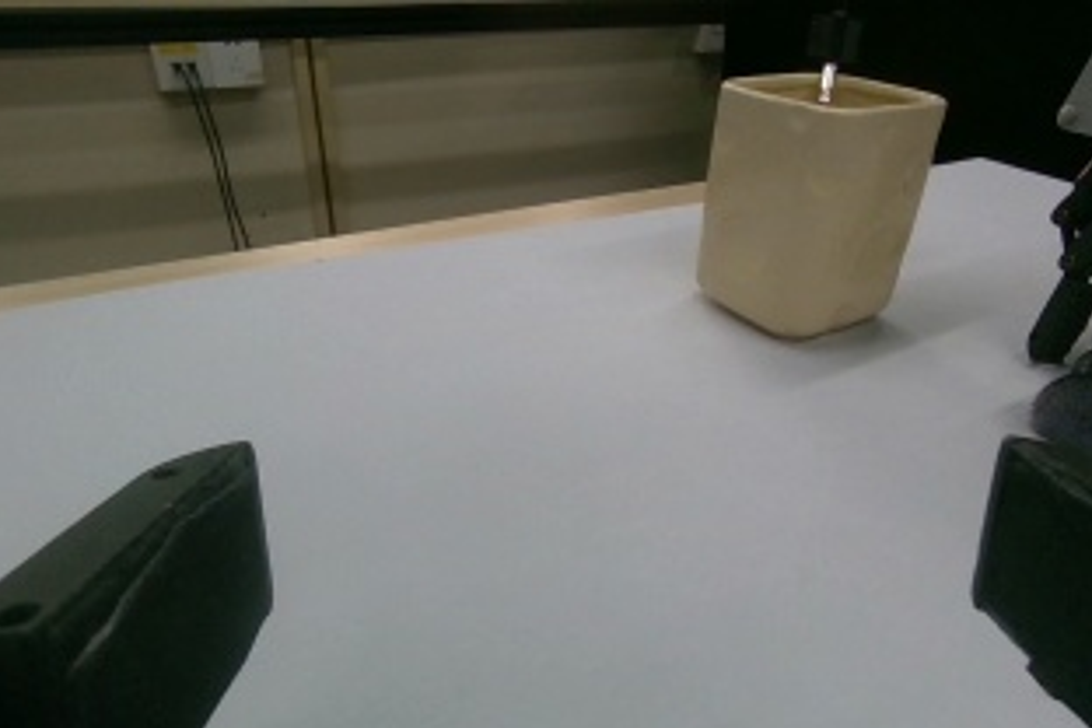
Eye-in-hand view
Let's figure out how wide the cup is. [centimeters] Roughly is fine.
It's about 10 centimeters across.
